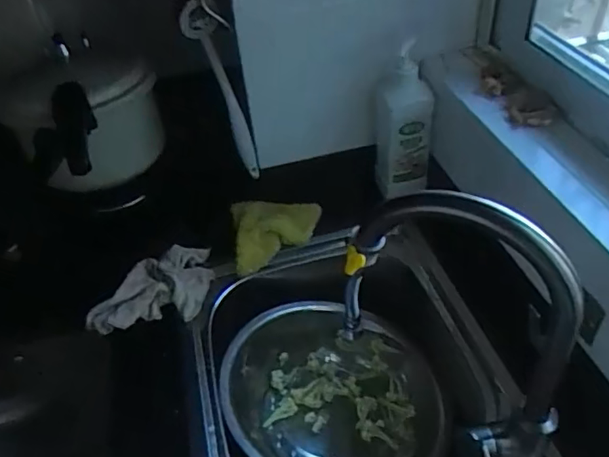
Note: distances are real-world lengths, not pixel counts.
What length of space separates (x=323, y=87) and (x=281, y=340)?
492mm

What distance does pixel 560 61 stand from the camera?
670 millimetres

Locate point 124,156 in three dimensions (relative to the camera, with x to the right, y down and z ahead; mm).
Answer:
(-304, -121, 915)

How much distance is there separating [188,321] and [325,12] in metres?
0.520

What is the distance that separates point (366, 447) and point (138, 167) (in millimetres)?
585

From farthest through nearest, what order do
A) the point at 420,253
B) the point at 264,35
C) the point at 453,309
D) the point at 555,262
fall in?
the point at 264,35 > the point at 420,253 > the point at 453,309 > the point at 555,262

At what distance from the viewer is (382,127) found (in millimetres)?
866

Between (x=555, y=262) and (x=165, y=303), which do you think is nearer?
(x=555, y=262)

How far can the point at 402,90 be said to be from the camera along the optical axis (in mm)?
824

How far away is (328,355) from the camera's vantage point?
2.922 ft

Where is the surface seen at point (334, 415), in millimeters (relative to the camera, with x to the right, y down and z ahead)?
(44, 283, 816)

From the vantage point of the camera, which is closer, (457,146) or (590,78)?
(590,78)

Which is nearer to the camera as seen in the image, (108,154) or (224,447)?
(224,447)

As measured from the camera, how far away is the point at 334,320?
0.926 meters

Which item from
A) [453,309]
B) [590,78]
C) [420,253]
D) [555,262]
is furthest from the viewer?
[420,253]

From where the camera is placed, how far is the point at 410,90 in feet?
2.697

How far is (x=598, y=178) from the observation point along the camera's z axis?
2.215ft

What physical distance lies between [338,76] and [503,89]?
0.355 metres

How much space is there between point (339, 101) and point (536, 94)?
460mm

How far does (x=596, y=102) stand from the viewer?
63.6 centimetres

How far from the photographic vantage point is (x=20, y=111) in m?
0.820

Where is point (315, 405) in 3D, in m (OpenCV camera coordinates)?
(0.017, 0.271, 0.828)

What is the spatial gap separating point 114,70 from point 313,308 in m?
0.498
